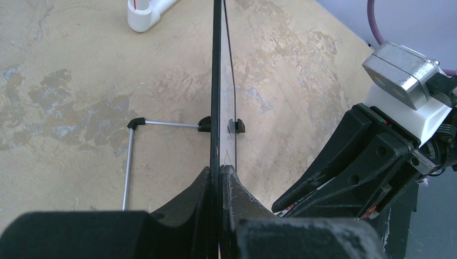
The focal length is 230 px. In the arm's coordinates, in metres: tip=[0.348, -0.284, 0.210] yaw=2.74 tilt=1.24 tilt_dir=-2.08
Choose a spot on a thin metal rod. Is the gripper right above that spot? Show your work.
Thin metal rod: pixel (130, 136)
Spot straight below the gripper: (182, 198)
Error right in the picture ≈ -0.078 m
Error up in the picture ≈ 0.079 m
Picture right, in the arm's axes = (cos(yaw), sin(yaw)) = (cos(2.74), sin(2.74)) = (-0.920, 0.391)
Picture up, in the arm's axes = (-sin(yaw), cos(yaw)) = (-0.391, -0.920)
Move = error right * picture right + error up * picture up = -0.078 * (-0.920, 0.391) + 0.079 * (-0.391, -0.920) = (0.041, -0.103) m
Target = tip + move = (0.348, -0.284) + (0.041, -0.103) = (0.389, -0.387) m
Distance to move = sqrt(0.041^2 + (-0.103)^2) = 0.111 m
Lined up (within 0.02 m)? 0.111 >= 0.02, so no
